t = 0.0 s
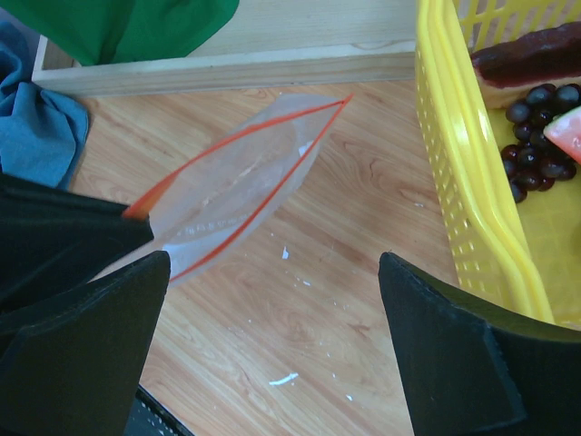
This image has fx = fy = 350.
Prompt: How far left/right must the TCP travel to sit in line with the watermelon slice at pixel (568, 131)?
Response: 9.5 in right

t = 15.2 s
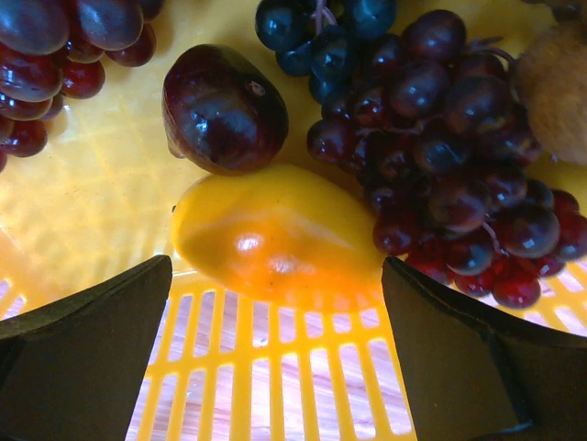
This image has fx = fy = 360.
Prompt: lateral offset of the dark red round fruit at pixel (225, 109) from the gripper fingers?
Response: 0.6 in left

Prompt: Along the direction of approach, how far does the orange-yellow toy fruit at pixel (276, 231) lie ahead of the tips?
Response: approximately 0.3 in

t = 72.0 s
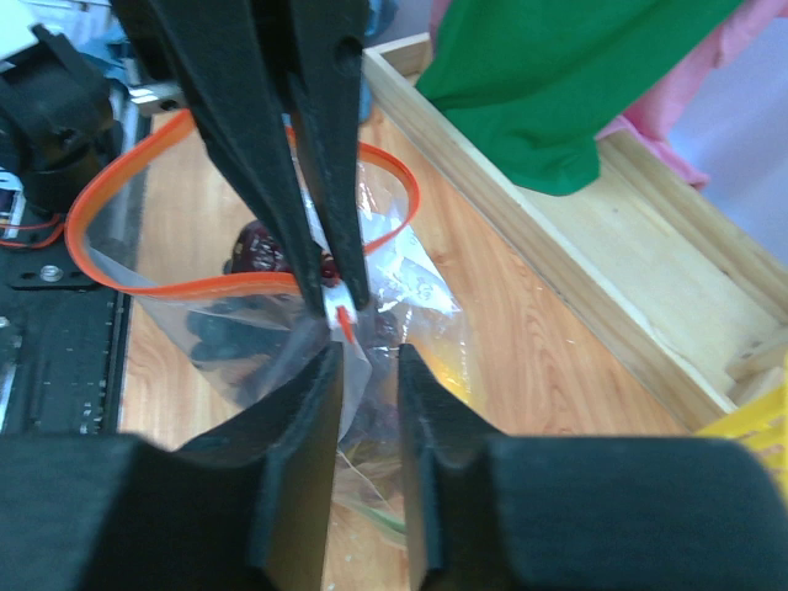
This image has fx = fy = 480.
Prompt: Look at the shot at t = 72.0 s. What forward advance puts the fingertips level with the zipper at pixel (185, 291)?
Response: approximately 1.5 in

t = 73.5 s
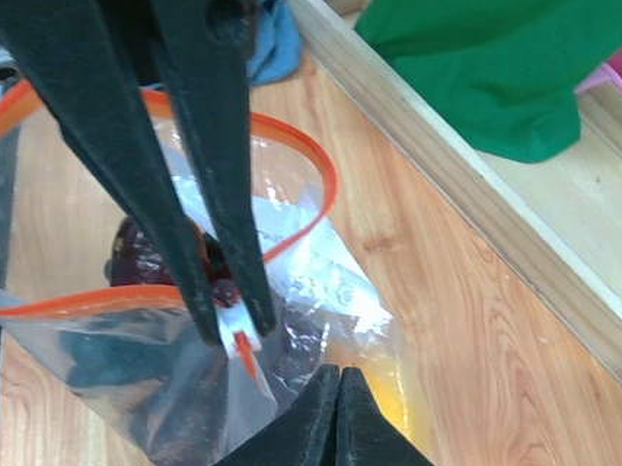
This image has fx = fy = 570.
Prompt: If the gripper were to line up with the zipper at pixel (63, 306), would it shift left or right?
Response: left

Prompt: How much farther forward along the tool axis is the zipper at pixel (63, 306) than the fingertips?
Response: approximately 1.2 in

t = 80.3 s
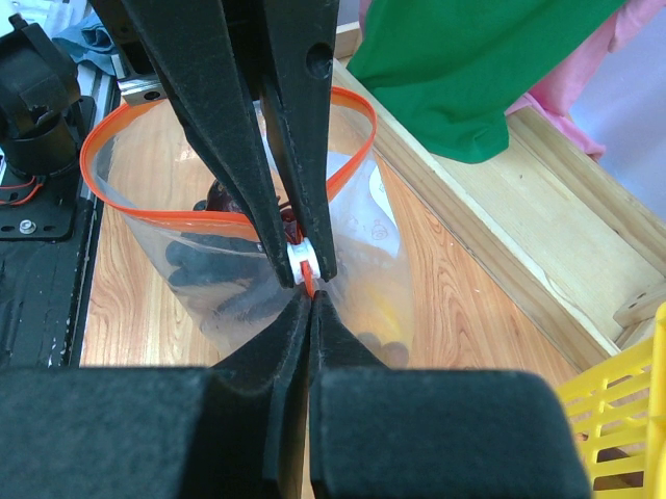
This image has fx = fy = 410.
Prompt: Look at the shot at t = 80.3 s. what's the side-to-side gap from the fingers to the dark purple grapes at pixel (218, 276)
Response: 1.9 in left

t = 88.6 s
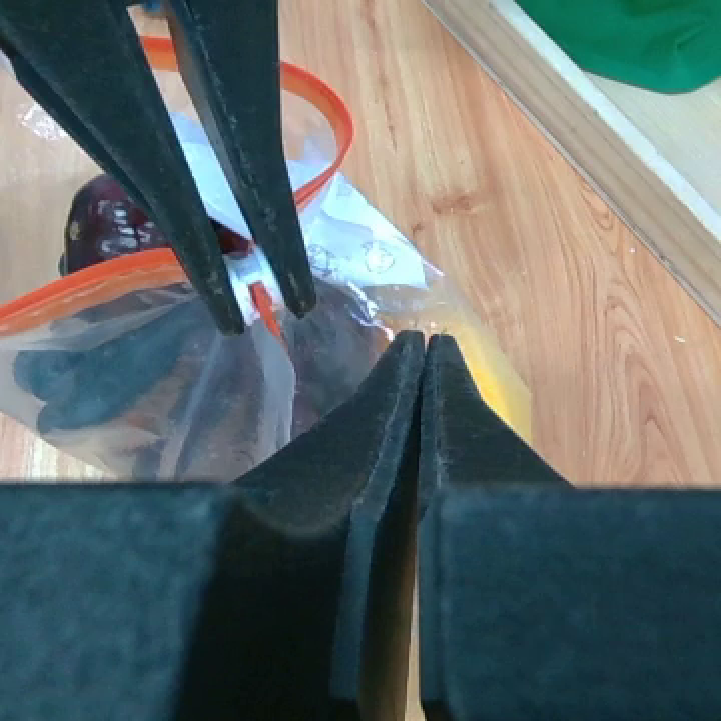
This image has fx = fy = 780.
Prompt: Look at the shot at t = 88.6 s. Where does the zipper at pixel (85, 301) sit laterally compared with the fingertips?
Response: 3.3 in left

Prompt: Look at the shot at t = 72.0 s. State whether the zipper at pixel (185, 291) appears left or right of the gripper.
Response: left

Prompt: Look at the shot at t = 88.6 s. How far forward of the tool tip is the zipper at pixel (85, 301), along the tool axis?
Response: approximately 1.2 in

